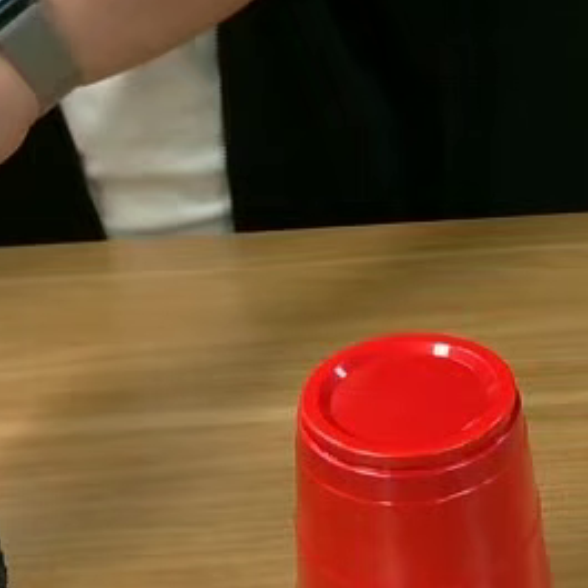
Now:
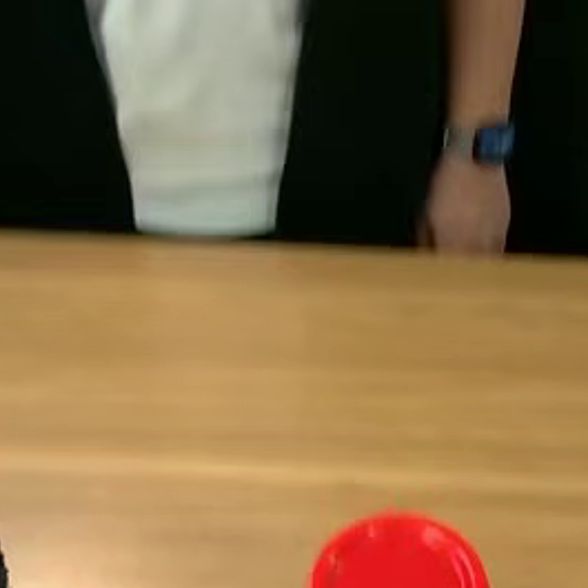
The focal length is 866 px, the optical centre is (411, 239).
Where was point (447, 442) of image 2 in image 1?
hidden
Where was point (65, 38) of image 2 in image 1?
hidden
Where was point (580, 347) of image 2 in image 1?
out of view
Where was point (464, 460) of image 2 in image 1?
hidden
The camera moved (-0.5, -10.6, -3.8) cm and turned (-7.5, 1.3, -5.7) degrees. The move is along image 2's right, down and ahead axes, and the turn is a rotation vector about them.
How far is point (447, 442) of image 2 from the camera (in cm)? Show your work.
Match in image 1: hidden, so can't triangulate
Estimated depth ≈ 50.4 cm
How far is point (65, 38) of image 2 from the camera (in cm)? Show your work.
Match in image 1: hidden, so can't triangulate
Estimated depth ≈ 65.1 cm
